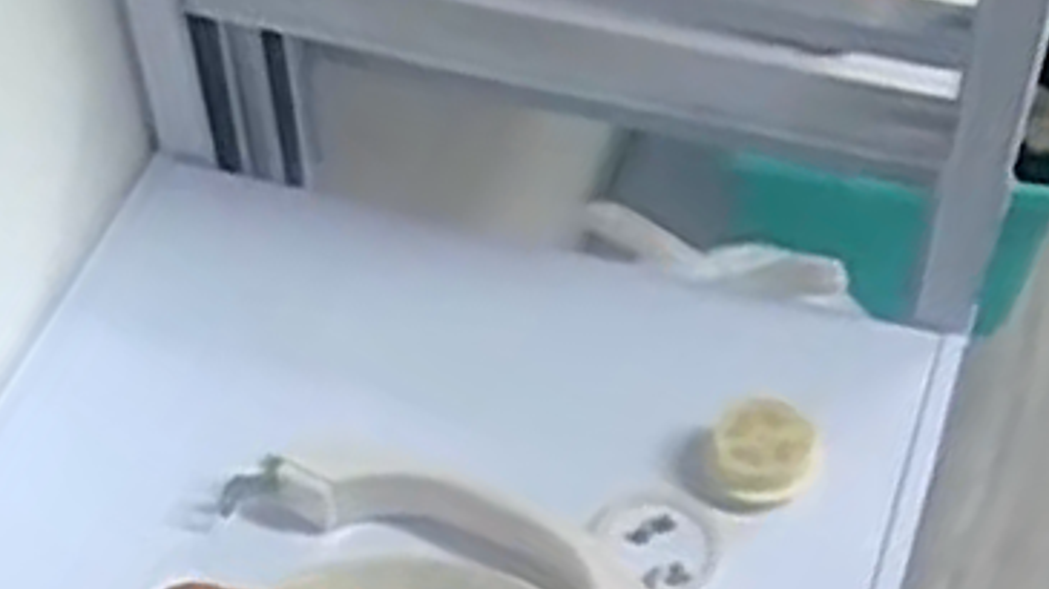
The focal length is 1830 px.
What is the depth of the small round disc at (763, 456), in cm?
77.5
